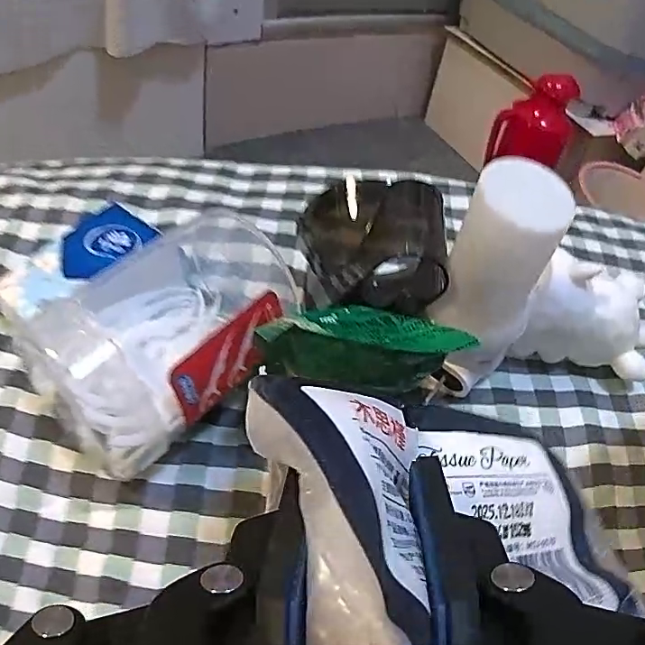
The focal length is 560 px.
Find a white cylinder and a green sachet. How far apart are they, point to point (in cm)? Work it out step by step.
White cylinder: at (520, 213), depth ≈ 15.7 cm
Green sachet: at (349, 344), depth ≈ 16.6 cm
Gap in the image plane ≈ 6.3 cm
Depth gap = 16.6 − 15.7 = 0.9 cm
Straight-line distance = √(gap in the image plane² + depth gap²) = √(6.3² + 0.9²) = 6.4 cm
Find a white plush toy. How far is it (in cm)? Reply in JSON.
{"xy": [585, 319], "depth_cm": 22.4}
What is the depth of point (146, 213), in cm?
25.9
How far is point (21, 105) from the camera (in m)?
0.804
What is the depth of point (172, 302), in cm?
17.9
